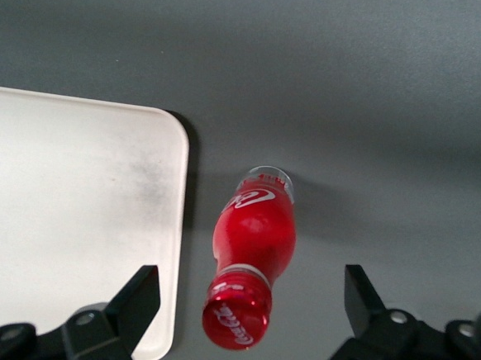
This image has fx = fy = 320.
Query: Please say distance from gripper finger tip until the coke bottle at (251, 232). Tell me briefly.
Result: I estimate 22 millimetres.
